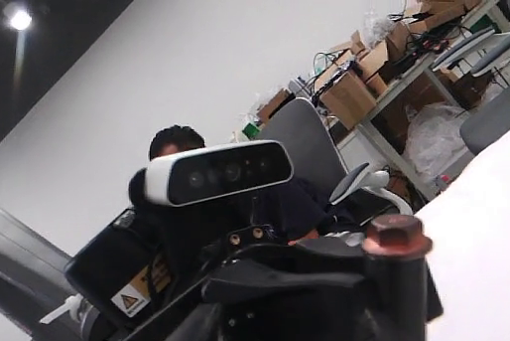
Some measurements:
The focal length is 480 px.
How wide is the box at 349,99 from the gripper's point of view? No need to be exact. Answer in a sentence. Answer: The box at 349,99 is approximately 0.17 m in width.
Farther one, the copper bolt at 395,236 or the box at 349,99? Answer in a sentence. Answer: Out of the copper bolt at 395,236 and the box at 349,99, the one further from the camera is the box.
